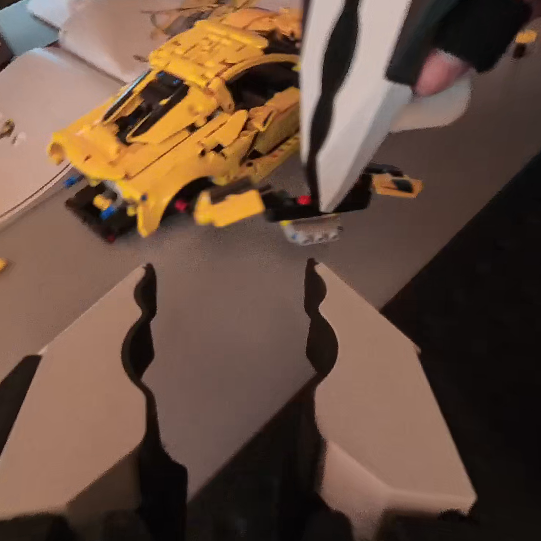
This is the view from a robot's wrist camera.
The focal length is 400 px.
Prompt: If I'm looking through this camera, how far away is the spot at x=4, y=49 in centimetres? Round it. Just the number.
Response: 44

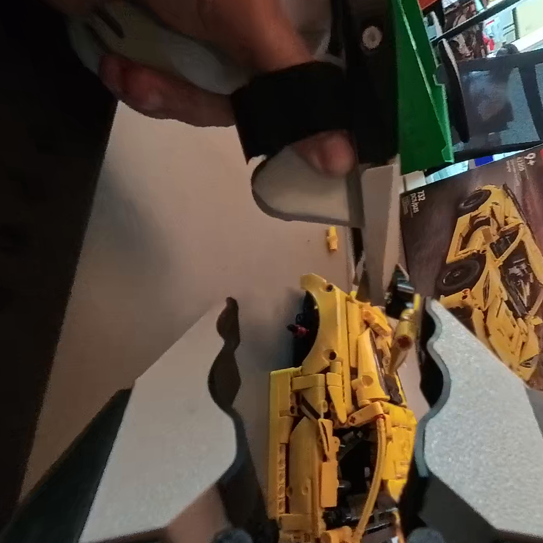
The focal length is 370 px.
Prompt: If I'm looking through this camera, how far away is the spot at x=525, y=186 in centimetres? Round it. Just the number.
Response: 51

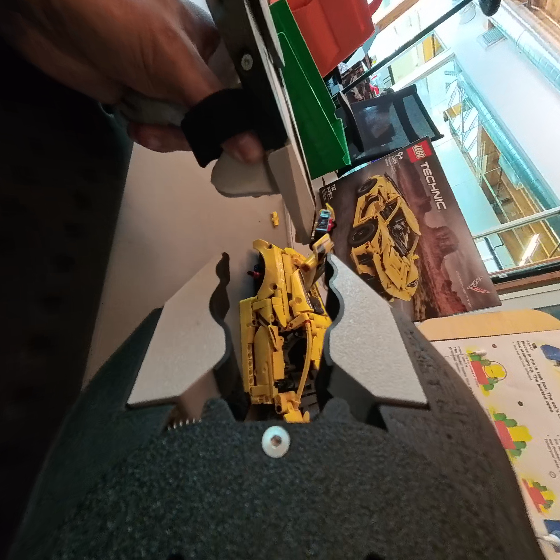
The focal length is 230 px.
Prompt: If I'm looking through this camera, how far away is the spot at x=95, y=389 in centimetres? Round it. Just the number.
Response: 6

